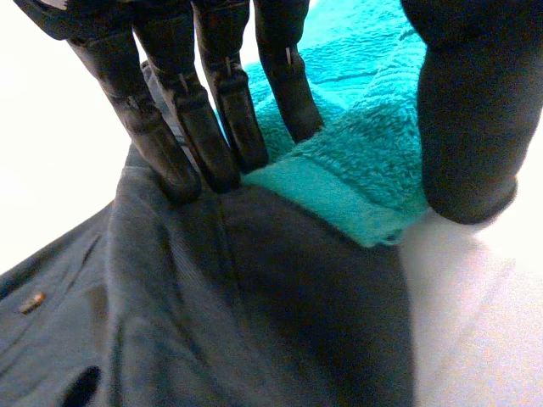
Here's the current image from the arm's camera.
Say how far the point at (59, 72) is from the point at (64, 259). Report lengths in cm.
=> 35.4 cm
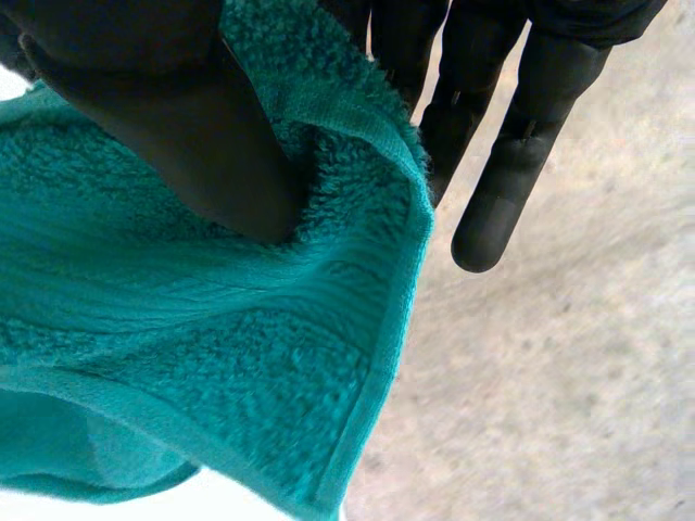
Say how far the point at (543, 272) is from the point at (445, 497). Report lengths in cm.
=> 35.9 cm
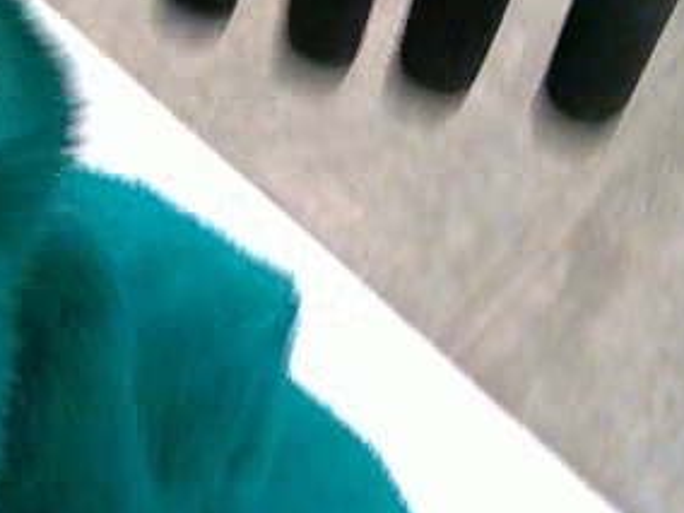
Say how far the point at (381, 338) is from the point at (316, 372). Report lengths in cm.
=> 13.1 cm
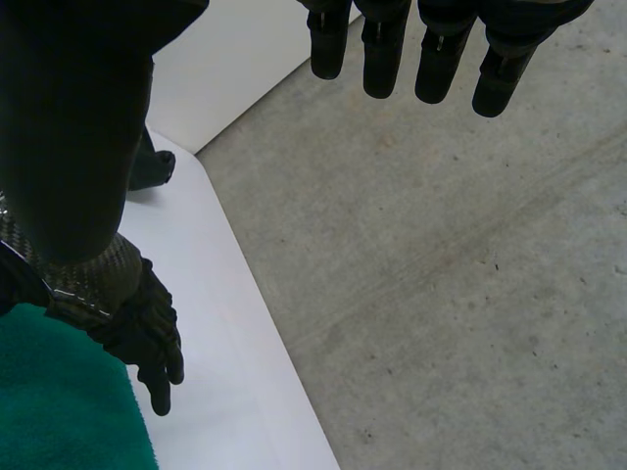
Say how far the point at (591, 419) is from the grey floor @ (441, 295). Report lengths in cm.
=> 26.7 cm
